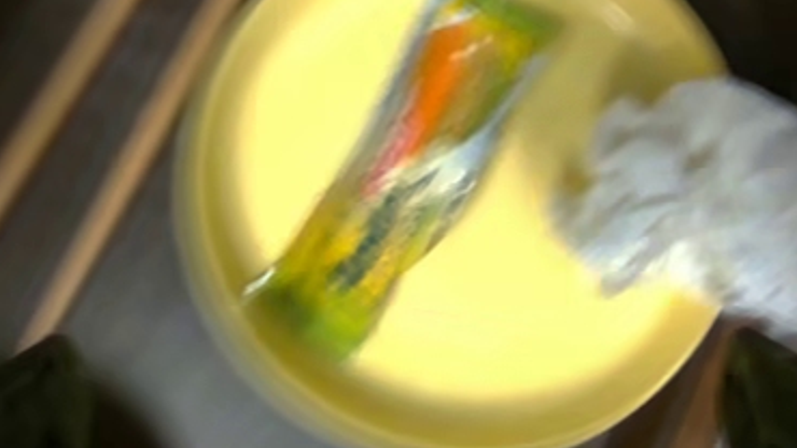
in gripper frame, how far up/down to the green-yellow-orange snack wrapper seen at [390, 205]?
0.048 m down
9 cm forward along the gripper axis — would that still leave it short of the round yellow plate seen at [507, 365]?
Yes
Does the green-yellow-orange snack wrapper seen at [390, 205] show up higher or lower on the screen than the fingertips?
Higher
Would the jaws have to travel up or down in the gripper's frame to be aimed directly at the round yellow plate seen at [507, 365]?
Down
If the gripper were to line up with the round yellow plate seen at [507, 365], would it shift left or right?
Right
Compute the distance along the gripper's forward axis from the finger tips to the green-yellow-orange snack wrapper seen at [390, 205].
0.134 m
